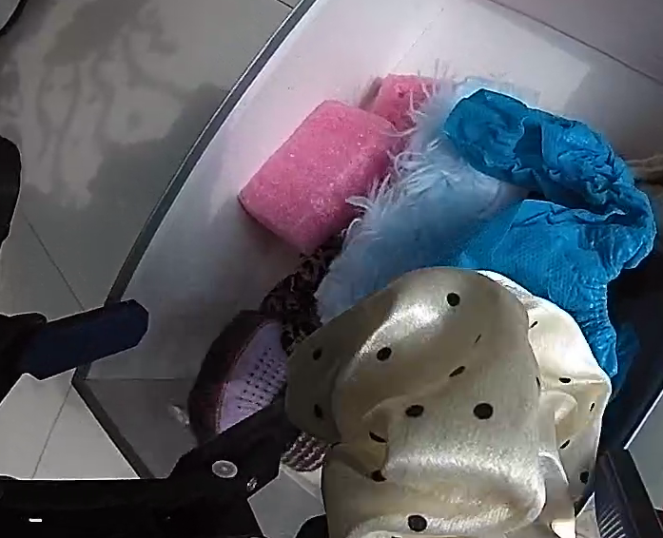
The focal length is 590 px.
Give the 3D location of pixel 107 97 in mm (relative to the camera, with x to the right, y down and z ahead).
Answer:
(-550, -399, 1283)

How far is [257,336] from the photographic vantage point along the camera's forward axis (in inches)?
10.94

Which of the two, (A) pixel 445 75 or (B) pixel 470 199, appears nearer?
(B) pixel 470 199

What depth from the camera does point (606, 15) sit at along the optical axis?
24.3cm

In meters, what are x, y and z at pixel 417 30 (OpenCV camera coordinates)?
(0.042, -0.136, 0.314)

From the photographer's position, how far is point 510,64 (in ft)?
0.963

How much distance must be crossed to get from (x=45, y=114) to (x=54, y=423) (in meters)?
0.766

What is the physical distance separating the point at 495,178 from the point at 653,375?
0.325 ft

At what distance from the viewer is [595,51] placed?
0.902 feet

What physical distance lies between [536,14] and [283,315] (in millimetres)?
207

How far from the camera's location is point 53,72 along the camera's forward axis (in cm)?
142.3

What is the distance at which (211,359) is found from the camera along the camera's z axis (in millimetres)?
280

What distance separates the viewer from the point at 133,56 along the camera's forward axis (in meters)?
1.269

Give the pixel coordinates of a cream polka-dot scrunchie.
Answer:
(465, 455)

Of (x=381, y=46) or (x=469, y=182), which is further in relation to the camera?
(x=381, y=46)

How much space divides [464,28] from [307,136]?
0.374 feet

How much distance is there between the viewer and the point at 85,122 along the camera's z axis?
1.306m
